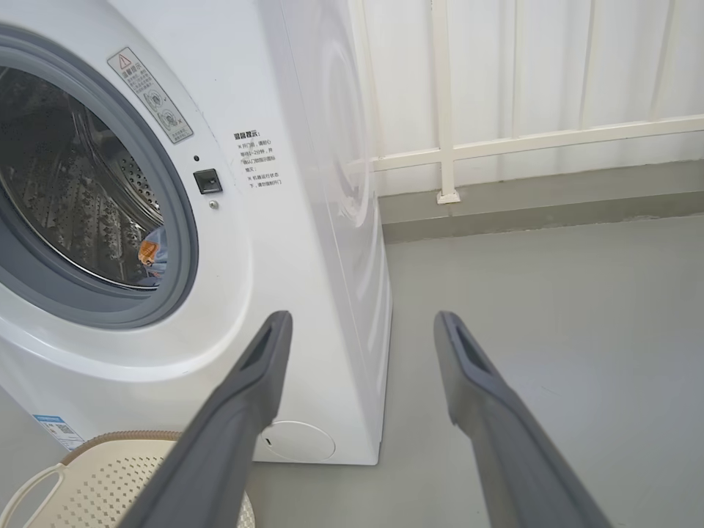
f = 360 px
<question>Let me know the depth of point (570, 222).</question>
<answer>1003mm, roughly.</answer>
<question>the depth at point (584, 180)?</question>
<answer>Looks like 1084mm.</answer>
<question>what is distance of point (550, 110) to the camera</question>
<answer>Approximately 1004mm.</answer>
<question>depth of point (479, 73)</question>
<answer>About 972mm.</answer>
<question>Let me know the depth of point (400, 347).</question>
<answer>It's roughly 735mm from the lens.</answer>
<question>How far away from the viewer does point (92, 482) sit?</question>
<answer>It's roughly 503mm from the lens.</answer>
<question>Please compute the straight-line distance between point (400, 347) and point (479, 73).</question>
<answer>approx 775mm</answer>
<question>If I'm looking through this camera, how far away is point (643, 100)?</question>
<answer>972mm.</answer>
